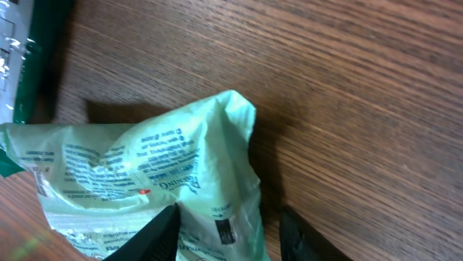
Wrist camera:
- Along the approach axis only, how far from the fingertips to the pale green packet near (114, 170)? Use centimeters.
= 0.6
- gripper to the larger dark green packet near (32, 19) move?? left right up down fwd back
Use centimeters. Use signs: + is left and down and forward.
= [8.3, -7.3, 3.7]
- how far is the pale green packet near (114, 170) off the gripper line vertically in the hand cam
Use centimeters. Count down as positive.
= -1.8
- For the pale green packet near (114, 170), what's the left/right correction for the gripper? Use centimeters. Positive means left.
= 4.5
